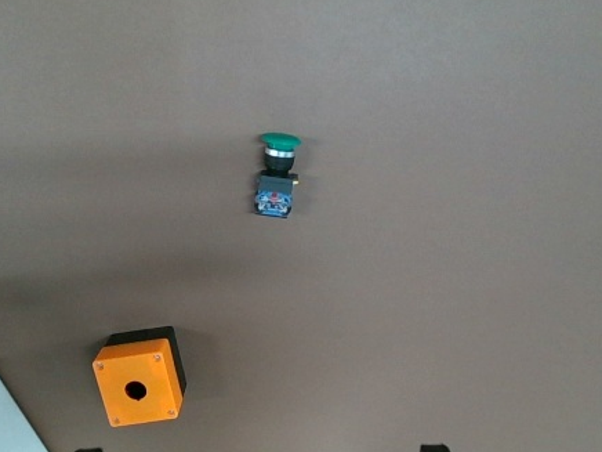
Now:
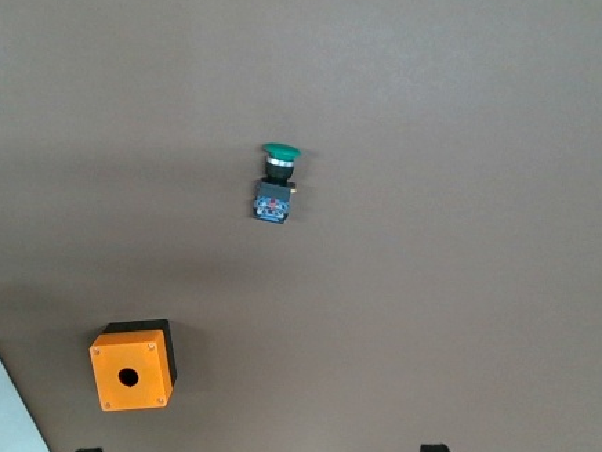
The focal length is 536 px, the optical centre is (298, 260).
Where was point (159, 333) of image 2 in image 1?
[164, 342]
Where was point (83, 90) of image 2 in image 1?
[64, 90]
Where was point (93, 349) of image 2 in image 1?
[96, 363]
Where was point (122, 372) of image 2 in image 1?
[128, 386]
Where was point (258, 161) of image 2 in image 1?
[256, 152]
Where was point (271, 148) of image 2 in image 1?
[269, 138]
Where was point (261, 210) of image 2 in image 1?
[263, 205]
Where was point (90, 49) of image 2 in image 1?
[67, 45]
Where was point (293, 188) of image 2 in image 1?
[295, 180]
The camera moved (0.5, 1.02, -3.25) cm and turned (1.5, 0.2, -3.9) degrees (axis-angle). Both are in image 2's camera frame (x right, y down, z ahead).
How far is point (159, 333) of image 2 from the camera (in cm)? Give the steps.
Match in image 1: (164, 342)
Lens distortion: small
With the camera's turn undone = (164, 342) rotated by (-1.5, -0.2, 3.9) degrees = (156, 347)
Parallax in y = 347 - 333 = 14 px
Pixels from centre = 347 - 260 = 87 px
Depth = (focal length * move down - pixels from centre * move ahead) / parallax = (536 * 1.02 - 87 * (-3.25)) / 14 = (546.72 - (-282.75)) / 14 = 829.47 / 14 = 59.2 cm
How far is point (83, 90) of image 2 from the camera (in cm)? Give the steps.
Match in image 1: (64, 90)
Lens distortion: small
With the camera's turn undone = (64, 90) rotated by (-1.5, -0.2, 3.9) degrees = (75, 90)
Parallax in x = 75 - 83 = -8 px, too small to triangulate
Depth: about 54.5 cm
